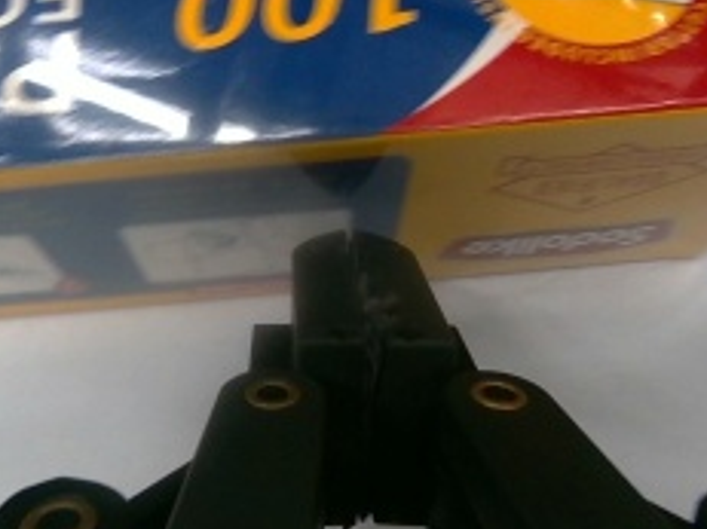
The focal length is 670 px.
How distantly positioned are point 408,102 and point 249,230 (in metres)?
0.030

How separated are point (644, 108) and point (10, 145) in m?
0.093

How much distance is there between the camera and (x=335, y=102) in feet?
0.322

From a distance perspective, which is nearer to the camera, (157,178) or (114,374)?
(157,178)

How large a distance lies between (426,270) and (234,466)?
0.285 ft

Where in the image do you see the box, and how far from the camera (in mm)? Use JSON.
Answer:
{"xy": [246, 62], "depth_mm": 99}

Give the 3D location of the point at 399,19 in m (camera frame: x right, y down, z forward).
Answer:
(0.007, -0.038, 0.103)

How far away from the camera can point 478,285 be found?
0.486 ft

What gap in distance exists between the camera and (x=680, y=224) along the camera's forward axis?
0.138 m

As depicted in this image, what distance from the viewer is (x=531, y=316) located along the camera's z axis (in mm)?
143

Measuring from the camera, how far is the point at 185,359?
135mm

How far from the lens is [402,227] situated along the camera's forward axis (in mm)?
104

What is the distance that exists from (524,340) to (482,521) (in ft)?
0.264

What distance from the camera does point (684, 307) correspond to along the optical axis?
14.6 cm

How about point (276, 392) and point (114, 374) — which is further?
point (114, 374)

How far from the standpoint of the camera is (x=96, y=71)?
0.318ft

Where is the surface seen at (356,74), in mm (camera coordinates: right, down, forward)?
(0, -28, 100)

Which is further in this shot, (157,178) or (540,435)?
(157,178)
